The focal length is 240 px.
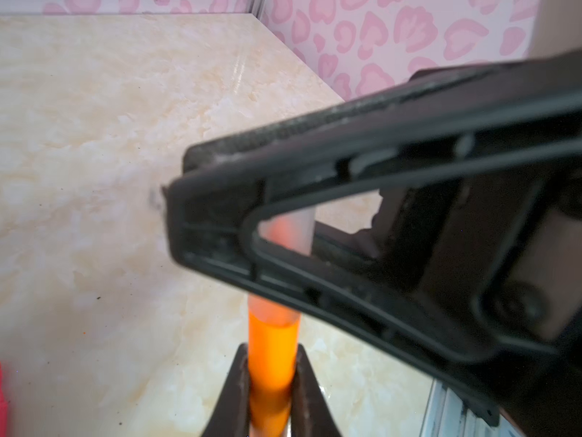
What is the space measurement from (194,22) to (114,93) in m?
0.285

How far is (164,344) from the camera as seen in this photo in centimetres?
20.6

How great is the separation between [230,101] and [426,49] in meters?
0.411

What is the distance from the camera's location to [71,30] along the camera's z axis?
0.335 metres

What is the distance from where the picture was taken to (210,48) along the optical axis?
46.6 cm

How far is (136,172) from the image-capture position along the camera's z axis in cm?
27.3

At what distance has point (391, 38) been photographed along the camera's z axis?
0.543 m

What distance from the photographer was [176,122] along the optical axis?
33.6 cm

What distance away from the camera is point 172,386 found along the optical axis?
0.195 meters

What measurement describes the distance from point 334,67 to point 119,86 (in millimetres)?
500

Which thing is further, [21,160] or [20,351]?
[21,160]

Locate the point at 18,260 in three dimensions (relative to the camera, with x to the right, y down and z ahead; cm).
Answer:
(-23.2, 3.3, 18.7)

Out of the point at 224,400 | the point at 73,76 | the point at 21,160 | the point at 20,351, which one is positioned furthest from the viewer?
the point at 73,76

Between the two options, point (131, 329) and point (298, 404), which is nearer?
point (298, 404)

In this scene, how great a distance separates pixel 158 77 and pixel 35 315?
0.335 m

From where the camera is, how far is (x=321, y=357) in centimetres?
26.6

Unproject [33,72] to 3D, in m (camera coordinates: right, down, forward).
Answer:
(-0.322, -0.171, 0.276)
